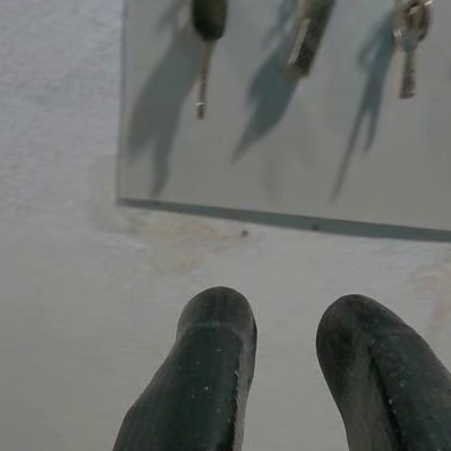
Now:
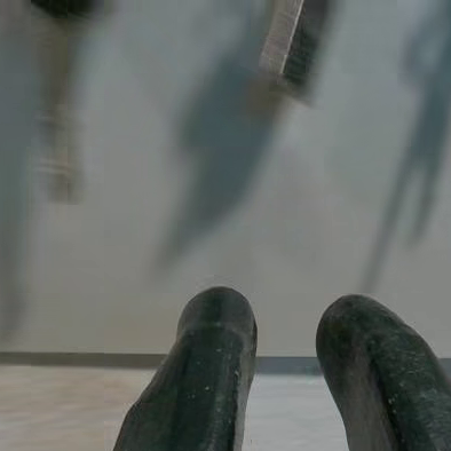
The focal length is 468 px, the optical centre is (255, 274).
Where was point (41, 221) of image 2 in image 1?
[183, 130]
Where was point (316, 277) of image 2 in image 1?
[314, 169]
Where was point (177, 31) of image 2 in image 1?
[254, 44]
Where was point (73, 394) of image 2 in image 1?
[184, 229]
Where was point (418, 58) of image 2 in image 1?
[364, 58]
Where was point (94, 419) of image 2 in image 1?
[193, 246]
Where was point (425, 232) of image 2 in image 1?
[371, 148]
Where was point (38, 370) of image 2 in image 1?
[169, 213]
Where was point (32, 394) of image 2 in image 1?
[164, 227]
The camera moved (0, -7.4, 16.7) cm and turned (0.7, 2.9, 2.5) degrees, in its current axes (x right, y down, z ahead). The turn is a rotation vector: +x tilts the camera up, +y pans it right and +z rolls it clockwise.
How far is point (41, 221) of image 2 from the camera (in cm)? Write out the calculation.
In image 1: (183, 130)
Lens distortion: small
Without the rotation = (183, 130) rotated by (-0.7, -2.9, -2.5) degrees = (153, 139)
Disparity in x = 153 - 41 = 112 px
Pixels from centre = 153 - 255 = -102 px
Depth = (focal length × move right - pixels from centre × move ahead) / disparity = (468 × 0 - (-102) × 16.7) / 112 = (0 - (-1703.4)) / 112 = 1703.4 / 112 = 15.2 cm
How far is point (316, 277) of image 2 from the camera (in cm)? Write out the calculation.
In image 1: (314, 169)
Lens distortion: small
Without the rotation = (314, 169) rotated by (-0.7, -2.9, -2.5) degrees = (285, 174)
Disparity in y = 174 - 277 = -103 px
Pixels from centre = 174 - 274 = -100 px
Depth = (focal length × move down - pixels from centre × move ahead) / disparity = (468 × (-7.4) - (-100) × 16.7) / (-103) = (-3463.2 - (-1670)) / (-103) = -1793.2 / (-103) = 17.4 cm
